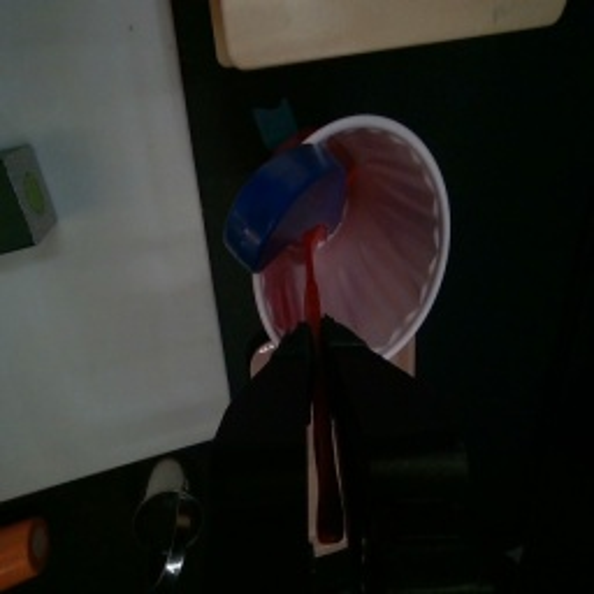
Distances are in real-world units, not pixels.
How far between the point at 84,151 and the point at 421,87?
0.236 metres

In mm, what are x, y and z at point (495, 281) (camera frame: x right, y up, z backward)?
(190, 12, -350)

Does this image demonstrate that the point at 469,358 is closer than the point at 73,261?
No

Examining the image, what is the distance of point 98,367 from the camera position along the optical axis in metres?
0.279

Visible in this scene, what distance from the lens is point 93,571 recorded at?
0.346 m

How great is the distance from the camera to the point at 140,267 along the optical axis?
10.29 inches

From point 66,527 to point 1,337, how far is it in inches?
5.89

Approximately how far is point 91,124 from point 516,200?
341mm

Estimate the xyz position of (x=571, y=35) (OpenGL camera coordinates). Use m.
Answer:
(0.216, 0.156, -0.286)

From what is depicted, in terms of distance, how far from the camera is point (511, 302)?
1.196 ft

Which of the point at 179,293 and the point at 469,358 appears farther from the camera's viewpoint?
the point at 469,358

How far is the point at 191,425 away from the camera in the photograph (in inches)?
12.52

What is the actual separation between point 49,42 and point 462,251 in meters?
0.326

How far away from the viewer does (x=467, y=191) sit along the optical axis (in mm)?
309

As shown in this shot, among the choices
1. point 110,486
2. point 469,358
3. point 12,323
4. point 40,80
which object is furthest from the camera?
point 469,358

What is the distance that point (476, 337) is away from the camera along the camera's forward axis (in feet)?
1.210

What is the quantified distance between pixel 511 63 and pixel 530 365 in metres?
0.247

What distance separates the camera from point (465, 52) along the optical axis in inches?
10.57

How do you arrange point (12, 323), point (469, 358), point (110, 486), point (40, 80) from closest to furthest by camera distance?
point (40, 80)
point (12, 323)
point (110, 486)
point (469, 358)

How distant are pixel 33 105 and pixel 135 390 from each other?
0.165 m

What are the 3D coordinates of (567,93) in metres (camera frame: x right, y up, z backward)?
(0.225, 0.128, -0.302)

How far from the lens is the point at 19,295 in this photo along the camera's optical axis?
24.7cm

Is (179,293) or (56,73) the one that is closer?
(56,73)
